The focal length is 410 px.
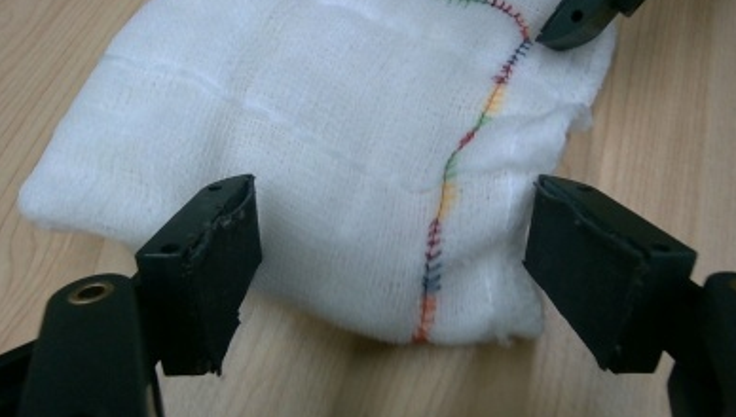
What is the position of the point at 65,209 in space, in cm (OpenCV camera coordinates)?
(-7.5, 0.0, 10.1)

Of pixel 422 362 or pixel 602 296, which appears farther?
pixel 422 362

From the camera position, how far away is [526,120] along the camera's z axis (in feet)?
0.331

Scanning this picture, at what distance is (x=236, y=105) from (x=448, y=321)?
78mm

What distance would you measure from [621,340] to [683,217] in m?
0.071

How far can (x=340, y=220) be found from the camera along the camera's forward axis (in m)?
0.099

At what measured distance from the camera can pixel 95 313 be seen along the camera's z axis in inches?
2.39

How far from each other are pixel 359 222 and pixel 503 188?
1.36 inches

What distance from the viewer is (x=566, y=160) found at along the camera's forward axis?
0.128m

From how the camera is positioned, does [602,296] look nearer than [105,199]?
Yes

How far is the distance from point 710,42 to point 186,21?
6.73 inches

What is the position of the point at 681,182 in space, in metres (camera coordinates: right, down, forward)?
(0.094, -0.008, 0.122)

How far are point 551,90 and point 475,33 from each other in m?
0.029

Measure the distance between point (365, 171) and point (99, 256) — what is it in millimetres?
92

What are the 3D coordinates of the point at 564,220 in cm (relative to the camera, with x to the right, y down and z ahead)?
(3.9, 0.2, 8.2)

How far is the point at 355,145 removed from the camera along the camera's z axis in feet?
0.344

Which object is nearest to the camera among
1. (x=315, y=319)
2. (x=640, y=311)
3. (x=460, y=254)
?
(x=640, y=311)

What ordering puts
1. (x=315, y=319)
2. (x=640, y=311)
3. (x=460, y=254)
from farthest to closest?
(x=315, y=319)
(x=460, y=254)
(x=640, y=311)

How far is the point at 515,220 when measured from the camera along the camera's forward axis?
0.310 feet

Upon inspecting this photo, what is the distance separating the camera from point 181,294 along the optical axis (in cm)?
6.7

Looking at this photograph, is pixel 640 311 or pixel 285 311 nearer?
pixel 640 311

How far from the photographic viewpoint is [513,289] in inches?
3.75

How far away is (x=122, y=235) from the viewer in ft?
0.330
